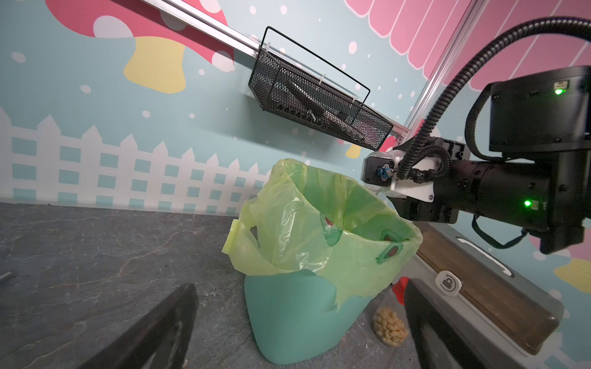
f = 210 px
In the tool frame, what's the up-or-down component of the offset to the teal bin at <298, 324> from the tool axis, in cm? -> 21.2 cm down.
